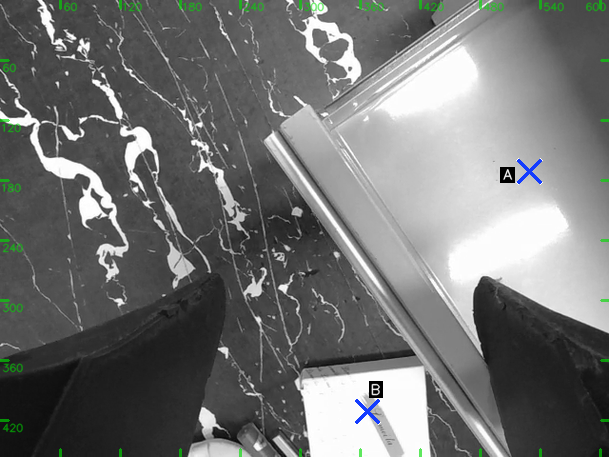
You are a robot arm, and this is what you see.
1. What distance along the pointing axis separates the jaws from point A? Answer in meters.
0.074
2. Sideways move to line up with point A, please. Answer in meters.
right by 0.091
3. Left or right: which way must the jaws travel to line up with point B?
right
